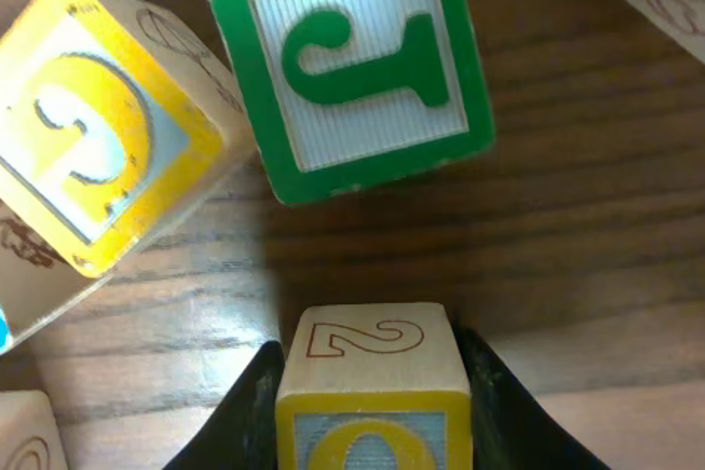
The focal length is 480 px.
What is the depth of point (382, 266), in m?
0.098
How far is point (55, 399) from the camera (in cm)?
10.9
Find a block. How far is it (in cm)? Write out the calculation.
Location: (346, 24)
Edges: (242, 91), (472, 29)
Span in pixels = sqrt((472 - 242)**2 + (91 - 29)**2) = 238 px
Actual span ~ 3.0 cm
Depth = focal length * actual span / span in pixels = 480 * 3.0 / 238 = 6.1 cm
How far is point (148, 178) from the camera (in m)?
0.064
